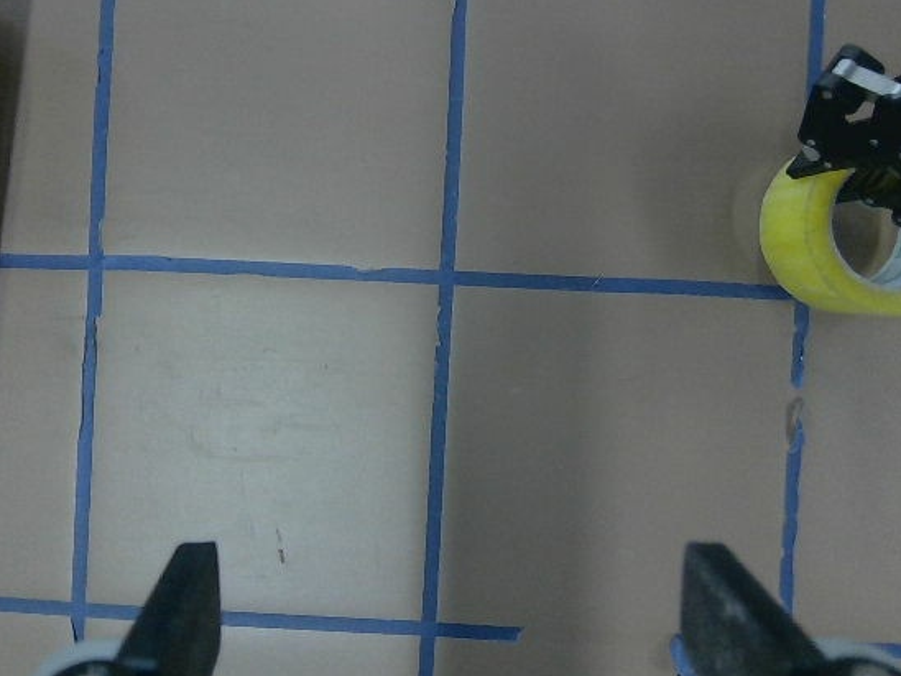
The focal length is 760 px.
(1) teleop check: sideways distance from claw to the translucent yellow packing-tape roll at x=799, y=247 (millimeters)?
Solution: Right: 230 mm.
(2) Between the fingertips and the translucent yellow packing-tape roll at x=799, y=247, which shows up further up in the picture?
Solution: The translucent yellow packing-tape roll at x=799, y=247.
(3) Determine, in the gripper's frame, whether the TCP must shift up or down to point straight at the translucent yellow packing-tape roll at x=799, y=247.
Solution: Up.
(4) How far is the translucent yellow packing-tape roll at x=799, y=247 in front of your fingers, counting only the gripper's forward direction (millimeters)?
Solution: Approximately 299 mm.
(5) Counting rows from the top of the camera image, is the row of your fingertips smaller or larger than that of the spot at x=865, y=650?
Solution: Smaller.
